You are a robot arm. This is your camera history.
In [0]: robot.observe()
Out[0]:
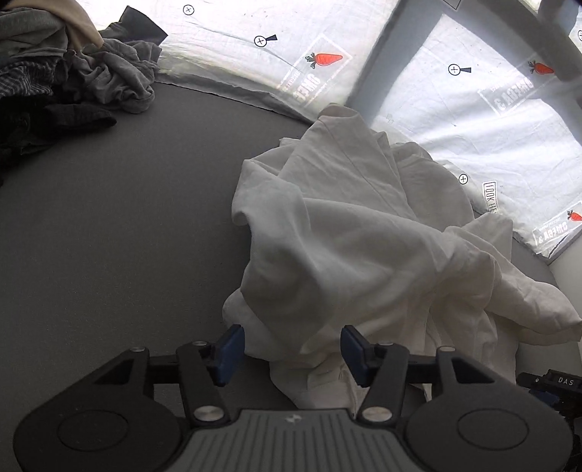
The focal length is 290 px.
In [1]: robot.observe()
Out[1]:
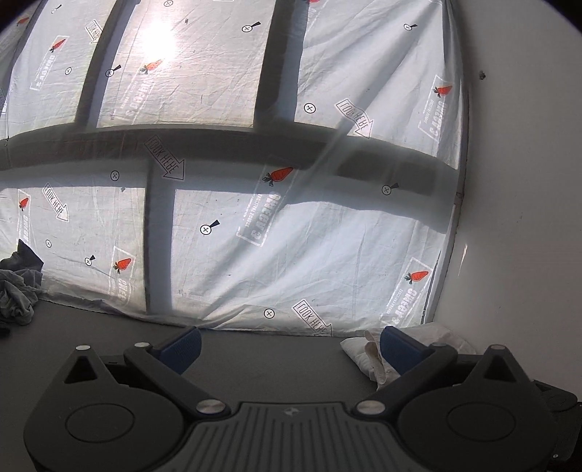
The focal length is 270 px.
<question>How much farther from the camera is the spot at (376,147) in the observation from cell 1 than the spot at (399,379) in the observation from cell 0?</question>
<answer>0.549 m</answer>
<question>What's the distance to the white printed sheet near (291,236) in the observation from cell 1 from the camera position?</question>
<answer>0.680 m</answer>
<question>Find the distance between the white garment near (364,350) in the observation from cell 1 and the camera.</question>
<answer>0.601 m</answer>
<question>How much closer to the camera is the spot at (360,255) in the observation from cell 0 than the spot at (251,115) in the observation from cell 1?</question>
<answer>0.372 m</answer>
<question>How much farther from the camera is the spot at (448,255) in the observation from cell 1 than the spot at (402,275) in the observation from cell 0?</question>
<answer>0.537 m</answer>
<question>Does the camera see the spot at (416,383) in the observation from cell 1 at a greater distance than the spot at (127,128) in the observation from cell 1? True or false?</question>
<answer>false</answer>
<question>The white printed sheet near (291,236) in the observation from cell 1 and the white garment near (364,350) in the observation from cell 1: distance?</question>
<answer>0.329 m</answer>
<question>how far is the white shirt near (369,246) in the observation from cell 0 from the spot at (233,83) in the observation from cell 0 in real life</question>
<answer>0.494 m</answer>
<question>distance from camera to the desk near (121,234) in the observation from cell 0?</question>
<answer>0.279 m</answer>
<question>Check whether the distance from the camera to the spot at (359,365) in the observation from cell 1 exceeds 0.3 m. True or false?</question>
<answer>true</answer>
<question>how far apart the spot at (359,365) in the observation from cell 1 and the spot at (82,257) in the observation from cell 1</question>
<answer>0.818 m</answer>
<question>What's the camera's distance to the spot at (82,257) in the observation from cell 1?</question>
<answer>0.640 m</answer>
